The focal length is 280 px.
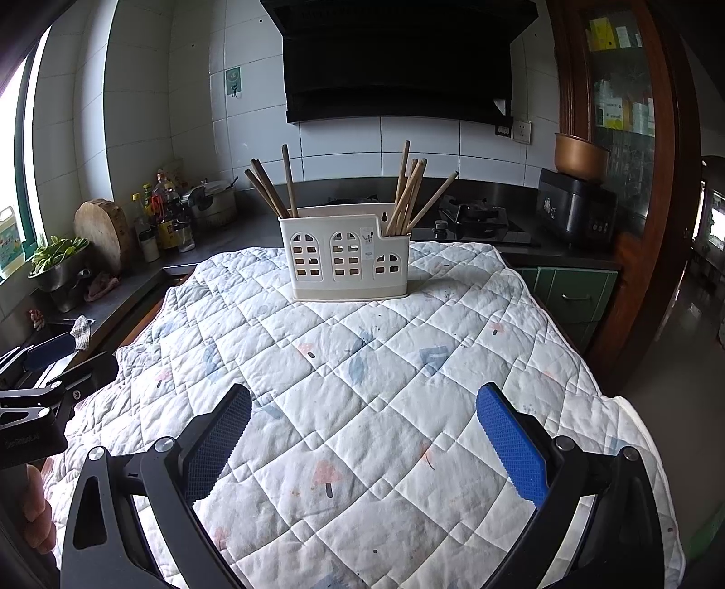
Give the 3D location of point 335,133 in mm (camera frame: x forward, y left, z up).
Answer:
(976, 103, 716)

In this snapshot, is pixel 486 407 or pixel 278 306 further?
pixel 278 306

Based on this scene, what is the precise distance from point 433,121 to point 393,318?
96.9 cm

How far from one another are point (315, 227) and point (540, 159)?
1.207 m

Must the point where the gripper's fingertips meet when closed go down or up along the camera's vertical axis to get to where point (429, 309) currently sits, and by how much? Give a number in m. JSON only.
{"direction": "up", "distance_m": 0.035}

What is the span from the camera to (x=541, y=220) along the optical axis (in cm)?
86.0

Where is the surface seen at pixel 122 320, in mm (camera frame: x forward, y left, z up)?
(551, 649, -32)

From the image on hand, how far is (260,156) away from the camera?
1.027 metres

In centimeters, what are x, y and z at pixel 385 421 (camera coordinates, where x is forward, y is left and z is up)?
(26.6, -2.5, -11.4)

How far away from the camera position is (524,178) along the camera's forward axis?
102.3 centimetres

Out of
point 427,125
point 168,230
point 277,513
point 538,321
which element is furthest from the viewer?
point 427,125

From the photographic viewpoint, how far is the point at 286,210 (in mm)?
388

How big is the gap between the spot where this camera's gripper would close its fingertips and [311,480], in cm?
14.9

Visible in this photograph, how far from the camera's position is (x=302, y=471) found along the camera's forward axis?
219 millimetres

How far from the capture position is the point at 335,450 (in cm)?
24.0

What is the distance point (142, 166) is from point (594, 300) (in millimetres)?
1842

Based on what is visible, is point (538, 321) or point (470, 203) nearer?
point (538, 321)

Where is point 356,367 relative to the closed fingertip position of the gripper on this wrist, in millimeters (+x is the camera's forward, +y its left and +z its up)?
(202, 7, -34)

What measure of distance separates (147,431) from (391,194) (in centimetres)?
112.8

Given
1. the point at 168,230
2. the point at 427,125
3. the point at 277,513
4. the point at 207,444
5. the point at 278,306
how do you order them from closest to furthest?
1. the point at 207,444
2. the point at 277,513
3. the point at 278,306
4. the point at 168,230
5. the point at 427,125

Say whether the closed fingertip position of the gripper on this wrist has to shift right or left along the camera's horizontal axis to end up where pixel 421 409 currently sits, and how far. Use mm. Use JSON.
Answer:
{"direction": "right", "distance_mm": 62}

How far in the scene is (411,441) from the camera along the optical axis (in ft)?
0.798

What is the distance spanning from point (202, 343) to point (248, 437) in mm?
201

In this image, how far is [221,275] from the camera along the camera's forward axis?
574 mm

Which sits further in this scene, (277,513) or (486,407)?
(277,513)

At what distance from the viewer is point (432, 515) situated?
178 millimetres

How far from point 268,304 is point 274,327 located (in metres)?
0.070
